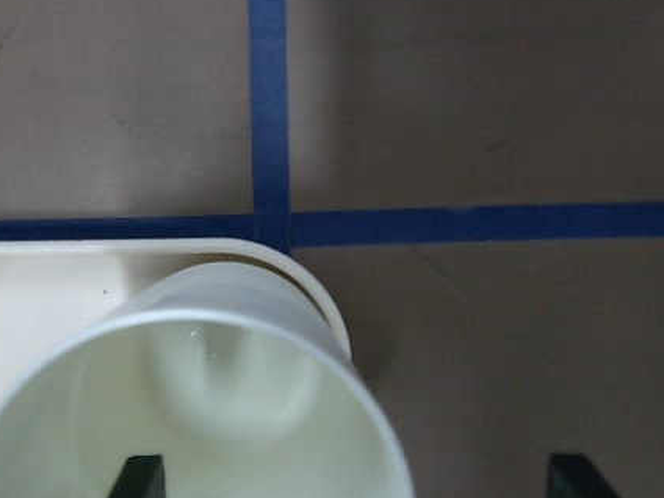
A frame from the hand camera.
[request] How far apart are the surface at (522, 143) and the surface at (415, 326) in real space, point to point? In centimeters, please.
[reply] 6 centimeters
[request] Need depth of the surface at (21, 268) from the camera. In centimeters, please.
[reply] 20 centimeters
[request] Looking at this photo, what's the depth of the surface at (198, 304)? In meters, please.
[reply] 0.13 meters
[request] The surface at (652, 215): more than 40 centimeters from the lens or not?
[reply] nope
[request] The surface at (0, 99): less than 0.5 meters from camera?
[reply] yep
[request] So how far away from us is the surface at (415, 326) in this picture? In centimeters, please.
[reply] 21 centimeters
